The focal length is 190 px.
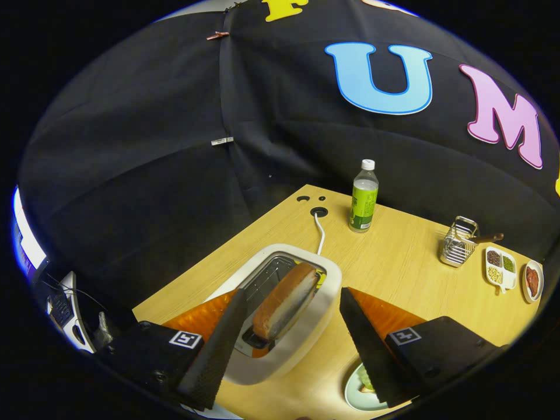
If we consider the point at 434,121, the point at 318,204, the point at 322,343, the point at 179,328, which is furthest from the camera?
the point at 318,204

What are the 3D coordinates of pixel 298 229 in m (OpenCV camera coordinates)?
(0.053, 0.062, 0.529)

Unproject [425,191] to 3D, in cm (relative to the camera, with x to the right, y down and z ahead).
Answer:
(46.2, -7.4, 48.2)

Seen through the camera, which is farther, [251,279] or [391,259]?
[391,259]

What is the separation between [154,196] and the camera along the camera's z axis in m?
0.595

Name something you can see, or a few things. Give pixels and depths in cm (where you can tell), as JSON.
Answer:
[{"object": "round dish", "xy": [532, 280]}, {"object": "pale green plate", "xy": [353, 394]}, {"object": "wire basket", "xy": [458, 242]}, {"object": "wooden table", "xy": [412, 275], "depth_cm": 32.9}, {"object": "green bottle", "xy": [364, 198], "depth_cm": 42.4}, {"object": "white toaster", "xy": [319, 318], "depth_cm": 15.8}]

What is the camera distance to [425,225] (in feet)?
1.496

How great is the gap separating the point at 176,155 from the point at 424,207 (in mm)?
901

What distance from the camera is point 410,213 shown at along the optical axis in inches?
21.91

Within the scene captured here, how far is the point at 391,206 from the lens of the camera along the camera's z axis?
0.595m

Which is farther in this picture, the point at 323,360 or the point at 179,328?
the point at 323,360

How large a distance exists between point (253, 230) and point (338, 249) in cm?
24.7

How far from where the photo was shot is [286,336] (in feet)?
0.467

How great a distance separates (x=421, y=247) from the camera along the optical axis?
38.9 cm

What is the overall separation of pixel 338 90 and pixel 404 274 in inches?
24.72

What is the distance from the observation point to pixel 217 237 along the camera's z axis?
88.0cm

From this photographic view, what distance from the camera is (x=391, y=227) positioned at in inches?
18.85

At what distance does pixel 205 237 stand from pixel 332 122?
2.477 feet
